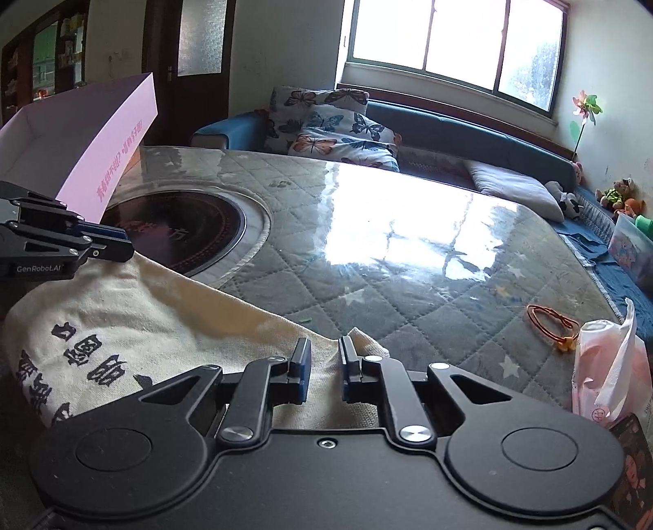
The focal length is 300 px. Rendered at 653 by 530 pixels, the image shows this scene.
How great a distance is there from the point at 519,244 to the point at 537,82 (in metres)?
3.01

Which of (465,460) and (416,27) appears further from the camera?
(416,27)

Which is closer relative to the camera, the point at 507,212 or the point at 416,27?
the point at 507,212

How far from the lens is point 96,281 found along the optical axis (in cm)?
19.6

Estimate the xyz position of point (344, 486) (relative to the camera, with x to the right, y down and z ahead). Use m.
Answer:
(0.003, 0.037, 0.042)

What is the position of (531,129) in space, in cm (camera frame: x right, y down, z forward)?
(192.9, -131.7, 216.0)

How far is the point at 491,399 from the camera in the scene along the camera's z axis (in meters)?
0.07

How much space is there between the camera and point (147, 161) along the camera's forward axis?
526mm

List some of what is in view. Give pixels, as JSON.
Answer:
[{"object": "orange cord", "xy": [550, 321]}, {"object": "pink plastic bag", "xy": [608, 367]}]

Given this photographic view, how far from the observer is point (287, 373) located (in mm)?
97

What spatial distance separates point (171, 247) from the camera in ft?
0.96

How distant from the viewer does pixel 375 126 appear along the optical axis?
67.62 inches

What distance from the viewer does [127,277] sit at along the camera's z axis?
20.7cm

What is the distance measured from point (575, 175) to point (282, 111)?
2.25 m

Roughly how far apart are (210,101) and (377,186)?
2.29 m

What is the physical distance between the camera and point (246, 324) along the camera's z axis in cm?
18.9

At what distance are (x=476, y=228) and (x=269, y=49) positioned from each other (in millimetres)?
2097

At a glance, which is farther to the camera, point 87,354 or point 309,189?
point 309,189
